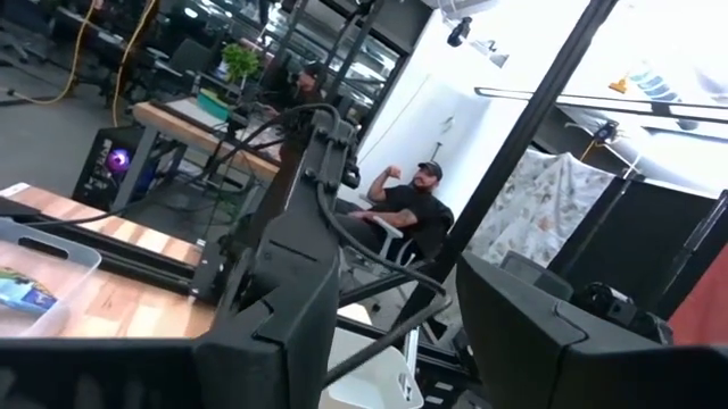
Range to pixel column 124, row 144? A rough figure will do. 2.4 m
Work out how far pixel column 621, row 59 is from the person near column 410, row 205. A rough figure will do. 2.2 m
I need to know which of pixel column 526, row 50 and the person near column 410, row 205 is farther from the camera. Pixel column 526, row 50
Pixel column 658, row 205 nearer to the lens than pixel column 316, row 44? Yes
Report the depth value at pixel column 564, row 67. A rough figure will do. 0.7 m
